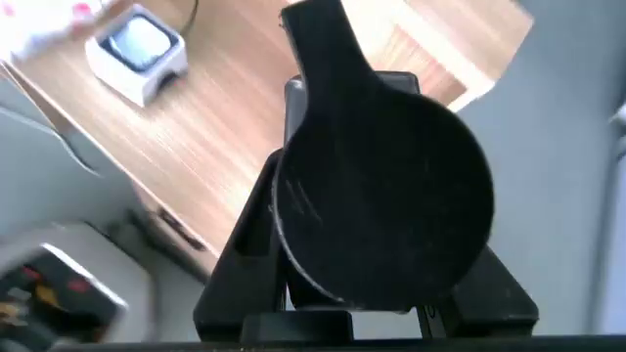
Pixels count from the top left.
The depth of pixel column 66, row 88 is 47 cm.
Pixel column 77, row 214 has a depth from the camera of 102 cm.
When pixel column 29, row 117 and pixel column 31, row 270 are compared by camera distance, the farther is pixel column 29, row 117.
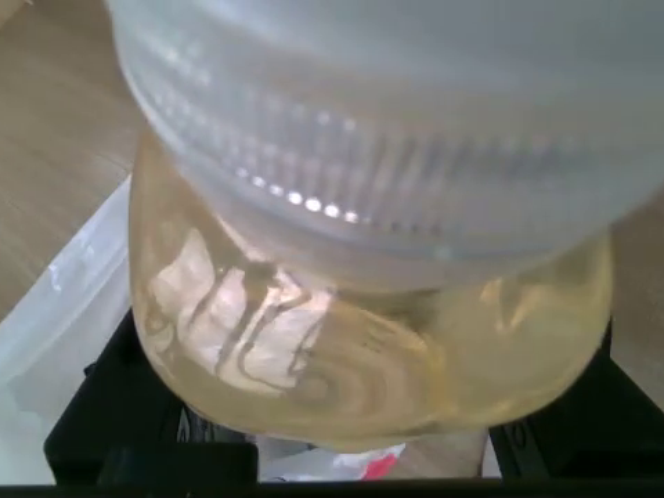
The depth of pixel column 32, row 192 is 43 cm.
Pixel column 42, row 367 has a depth from the camera of 29 cm.
When pixel column 56, row 38 and pixel column 33, row 166 are compared by camera distance, the farther is pixel column 56, row 38.
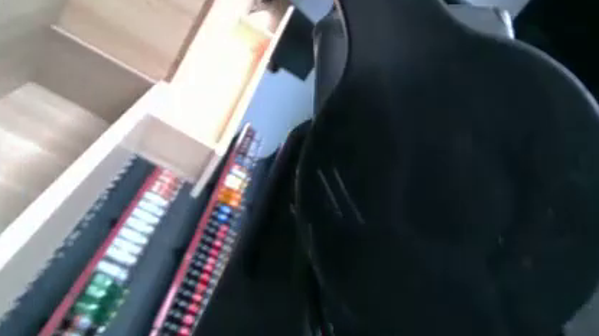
The depth of pixel column 152, row 183 is 114 cm.
Pixel column 181, row 198 has a depth from the camera of 116 cm.
When pixel column 181, row 41 and pixel column 57, row 294 are compared by camera distance, the farther is pixel column 181, row 41.
